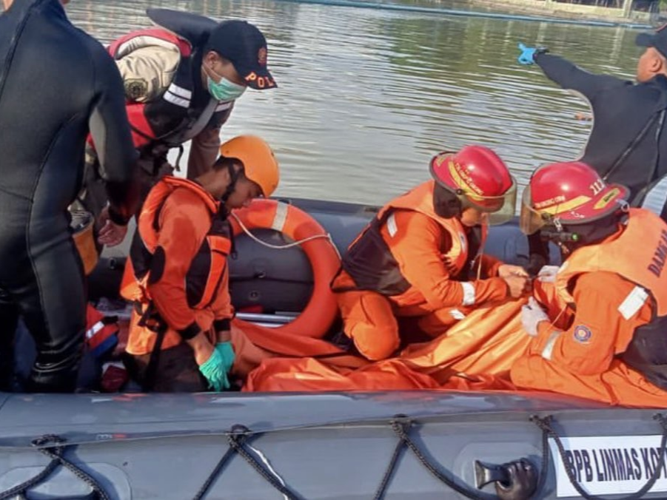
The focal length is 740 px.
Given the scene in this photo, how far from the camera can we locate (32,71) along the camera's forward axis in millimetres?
1552

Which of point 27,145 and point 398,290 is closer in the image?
point 27,145

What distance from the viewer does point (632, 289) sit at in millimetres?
1881

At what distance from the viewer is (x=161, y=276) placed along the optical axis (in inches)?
79.2

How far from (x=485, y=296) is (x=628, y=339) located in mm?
532

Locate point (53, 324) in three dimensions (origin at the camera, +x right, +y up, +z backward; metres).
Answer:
(-0.67, -0.18, -1.76)

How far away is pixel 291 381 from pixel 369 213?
1.25 meters

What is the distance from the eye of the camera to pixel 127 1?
1532 cm

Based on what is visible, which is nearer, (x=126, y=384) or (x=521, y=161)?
(x=126, y=384)

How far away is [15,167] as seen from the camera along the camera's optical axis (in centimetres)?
159

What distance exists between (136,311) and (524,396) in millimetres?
1104

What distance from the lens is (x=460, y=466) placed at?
1.74m

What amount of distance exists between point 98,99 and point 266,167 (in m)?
0.64

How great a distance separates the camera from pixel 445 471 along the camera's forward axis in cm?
172

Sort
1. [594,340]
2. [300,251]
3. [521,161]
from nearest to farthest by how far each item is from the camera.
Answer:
[594,340] < [300,251] < [521,161]

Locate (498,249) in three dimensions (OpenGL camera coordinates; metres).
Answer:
(0.66, 0.00, -3.00)

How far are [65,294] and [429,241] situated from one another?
44.4 inches

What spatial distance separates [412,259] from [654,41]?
1394mm

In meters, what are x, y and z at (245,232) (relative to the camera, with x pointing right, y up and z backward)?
(-0.33, 0.06, -2.73)

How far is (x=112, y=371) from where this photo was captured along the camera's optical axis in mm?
2200

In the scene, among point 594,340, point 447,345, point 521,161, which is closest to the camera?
point 594,340

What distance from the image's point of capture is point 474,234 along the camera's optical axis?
8.21 feet
